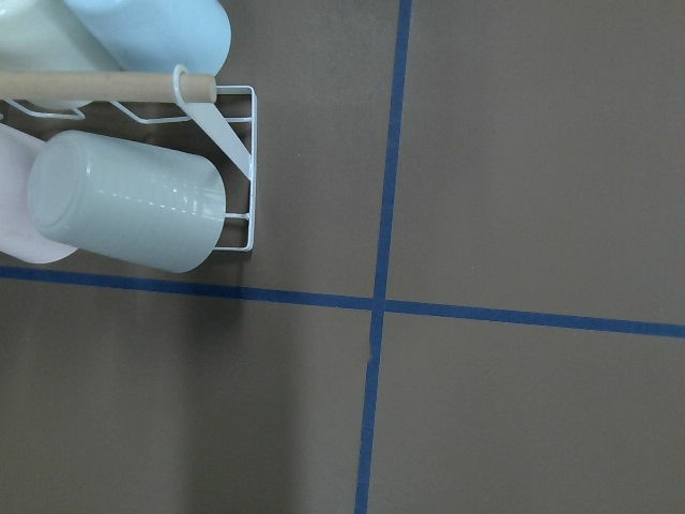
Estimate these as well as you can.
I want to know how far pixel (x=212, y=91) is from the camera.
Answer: 23.1 cm
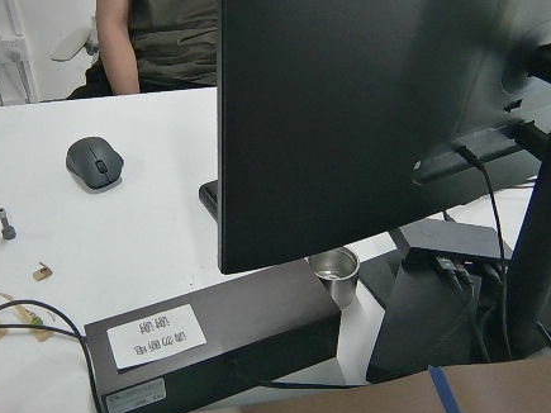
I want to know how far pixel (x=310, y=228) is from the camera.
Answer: 49.6 cm
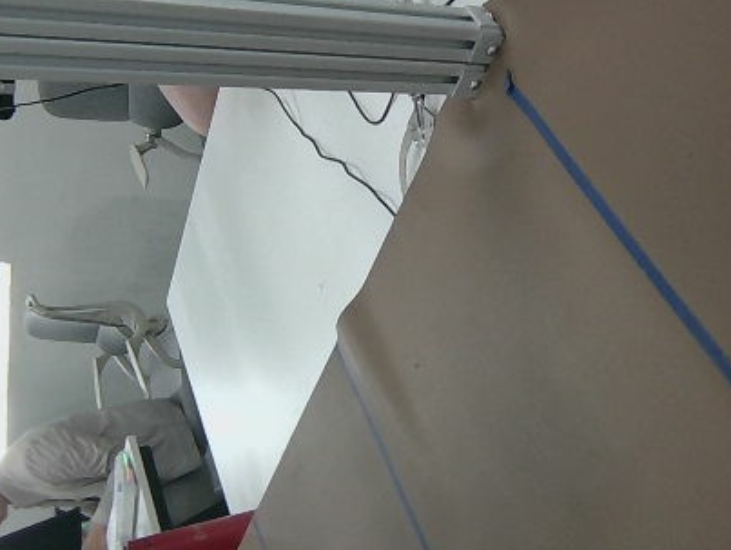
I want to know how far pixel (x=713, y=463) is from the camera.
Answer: 48.8 cm
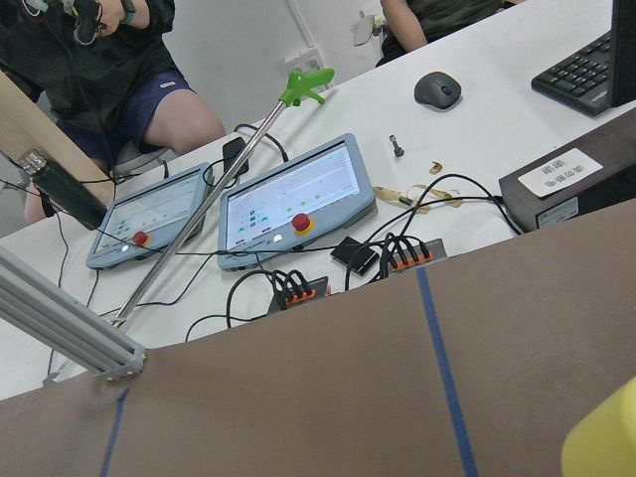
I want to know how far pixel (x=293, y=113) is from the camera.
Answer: 108.4 cm
